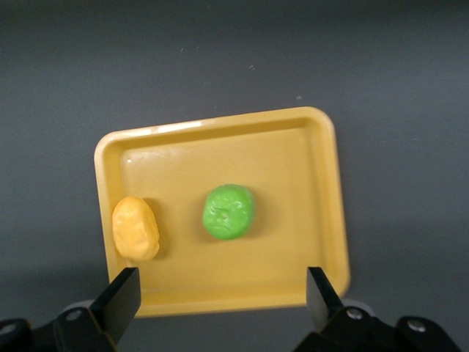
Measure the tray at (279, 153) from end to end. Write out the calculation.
True size ~ 31.8 cm
Opposite edges: (103, 230), (341, 201)
Size in the image = sqrt((341 - 103)**2 + (230 - 201)**2) = 240 px
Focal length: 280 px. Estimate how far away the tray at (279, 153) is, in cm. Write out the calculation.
Depth = focal length * true size / size in the image = 280 * 31.8 / 240 = 37.1 cm
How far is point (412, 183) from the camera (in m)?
0.389
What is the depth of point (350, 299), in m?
0.397
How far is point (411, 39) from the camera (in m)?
0.385
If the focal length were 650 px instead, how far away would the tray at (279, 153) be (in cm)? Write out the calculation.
Depth = focal length * true size / size in the image = 650 * 31.8 / 240 = 86.1 cm
